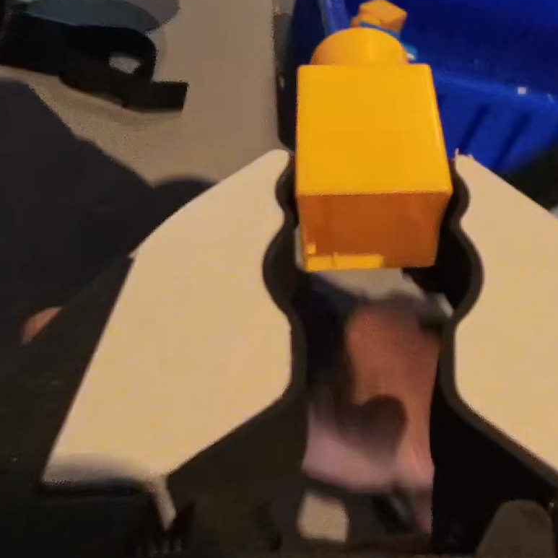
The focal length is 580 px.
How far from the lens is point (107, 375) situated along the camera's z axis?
0.264ft

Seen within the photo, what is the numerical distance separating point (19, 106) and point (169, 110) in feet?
0.52

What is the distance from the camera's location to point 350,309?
1.002 ft

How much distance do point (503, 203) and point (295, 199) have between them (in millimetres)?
43

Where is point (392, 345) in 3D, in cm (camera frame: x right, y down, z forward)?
(4.1, 2.1, 20.5)

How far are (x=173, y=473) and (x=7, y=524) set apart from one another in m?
0.02

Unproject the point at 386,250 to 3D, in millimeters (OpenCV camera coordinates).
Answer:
(24, -7, 124)

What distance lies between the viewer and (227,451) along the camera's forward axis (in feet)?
0.23

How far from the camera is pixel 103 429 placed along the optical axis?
7.5cm

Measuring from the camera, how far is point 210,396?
0.08 metres

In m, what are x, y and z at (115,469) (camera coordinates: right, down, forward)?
(-0.017, 0.020, 0.071)

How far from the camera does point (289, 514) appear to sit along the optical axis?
0.851ft

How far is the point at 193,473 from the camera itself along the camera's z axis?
0.230 feet

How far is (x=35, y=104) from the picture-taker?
254 millimetres

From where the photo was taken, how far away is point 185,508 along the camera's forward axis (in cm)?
7.0
